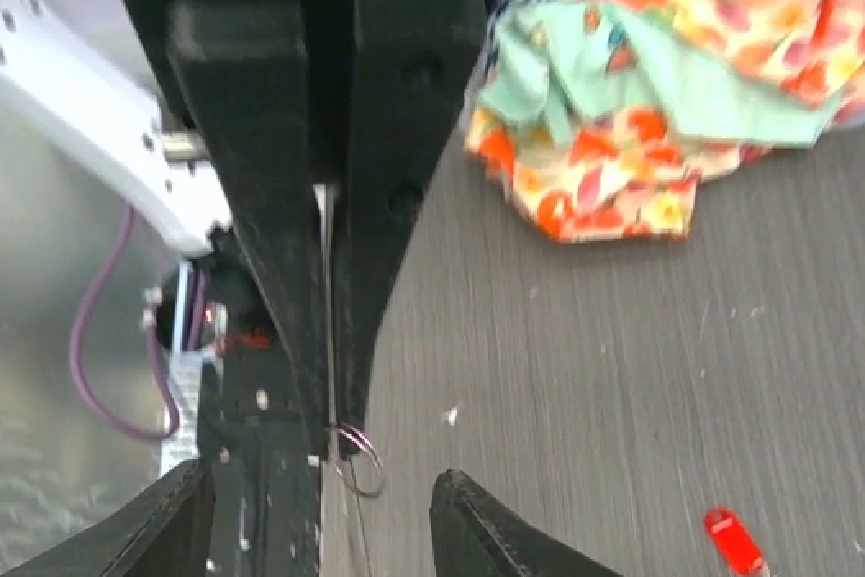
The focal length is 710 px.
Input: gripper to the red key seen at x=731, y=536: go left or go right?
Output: Right.
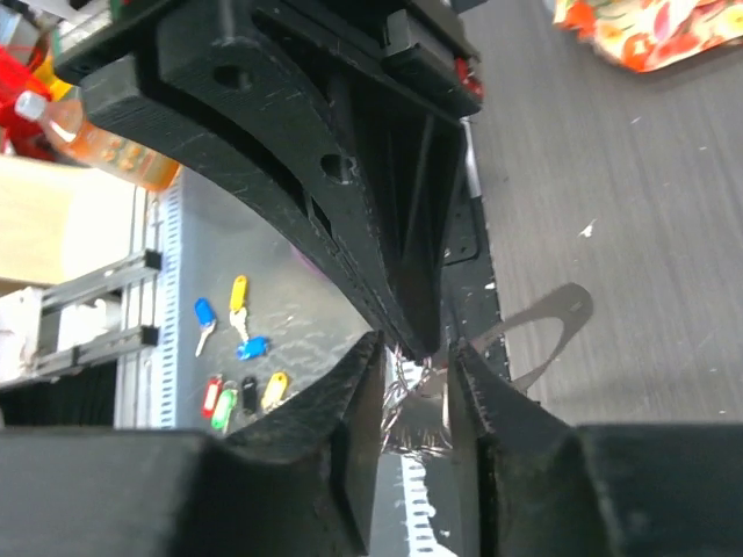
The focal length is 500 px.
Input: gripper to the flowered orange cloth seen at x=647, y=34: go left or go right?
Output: Right.
